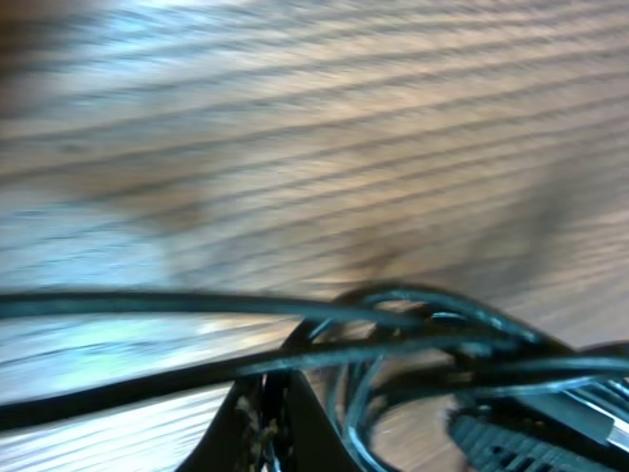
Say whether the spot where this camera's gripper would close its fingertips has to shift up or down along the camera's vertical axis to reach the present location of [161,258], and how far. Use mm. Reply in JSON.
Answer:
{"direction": "up", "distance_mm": 28}

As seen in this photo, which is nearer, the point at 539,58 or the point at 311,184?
the point at 311,184

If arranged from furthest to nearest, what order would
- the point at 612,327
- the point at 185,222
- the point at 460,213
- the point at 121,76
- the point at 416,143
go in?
the point at 612,327
the point at 460,213
the point at 416,143
the point at 185,222
the point at 121,76

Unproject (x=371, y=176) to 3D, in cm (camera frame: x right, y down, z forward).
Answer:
(1.7, -1.8, 12.9)

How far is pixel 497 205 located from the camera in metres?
0.174

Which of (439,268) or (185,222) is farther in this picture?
(439,268)

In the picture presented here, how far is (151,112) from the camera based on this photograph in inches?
3.37

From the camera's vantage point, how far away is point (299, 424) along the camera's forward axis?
0.066 m

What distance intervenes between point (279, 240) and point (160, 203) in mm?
37

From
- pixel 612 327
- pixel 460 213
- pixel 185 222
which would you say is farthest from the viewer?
pixel 612 327

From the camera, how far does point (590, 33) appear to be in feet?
0.492

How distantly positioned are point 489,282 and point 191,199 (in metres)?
0.155

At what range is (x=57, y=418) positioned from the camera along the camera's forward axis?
113 mm

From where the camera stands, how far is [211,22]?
84 millimetres

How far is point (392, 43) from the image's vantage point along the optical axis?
10.9 cm

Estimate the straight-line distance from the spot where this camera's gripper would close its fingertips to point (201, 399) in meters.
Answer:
0.057

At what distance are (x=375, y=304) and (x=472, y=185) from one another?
56 mm

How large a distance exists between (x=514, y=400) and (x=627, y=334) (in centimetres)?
30.3

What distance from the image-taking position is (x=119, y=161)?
0.286 feet

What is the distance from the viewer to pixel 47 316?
9.5 cm

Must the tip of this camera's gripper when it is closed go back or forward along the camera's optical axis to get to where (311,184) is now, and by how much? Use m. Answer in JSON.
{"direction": "forward", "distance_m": 0.024}

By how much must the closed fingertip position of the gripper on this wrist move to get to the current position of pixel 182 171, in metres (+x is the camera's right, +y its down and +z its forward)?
(-0.021, -0.049, 0.001)

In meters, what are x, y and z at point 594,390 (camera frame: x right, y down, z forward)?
(0.092, 0.051, 0.148)

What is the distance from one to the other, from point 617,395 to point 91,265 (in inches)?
6.70

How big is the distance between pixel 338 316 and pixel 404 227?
0.038 m

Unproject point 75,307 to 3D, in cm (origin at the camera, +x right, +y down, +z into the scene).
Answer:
(-5.8, 1.7, 9.8)

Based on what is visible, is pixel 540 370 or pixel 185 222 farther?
pixel 540 370
